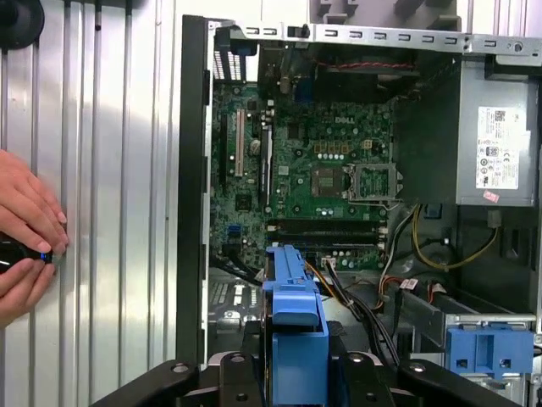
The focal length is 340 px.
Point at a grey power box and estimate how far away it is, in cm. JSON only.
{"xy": [467, 136], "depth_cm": 31.7}
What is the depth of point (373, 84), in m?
0.343
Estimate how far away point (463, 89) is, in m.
0.316
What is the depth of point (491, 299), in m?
0.383
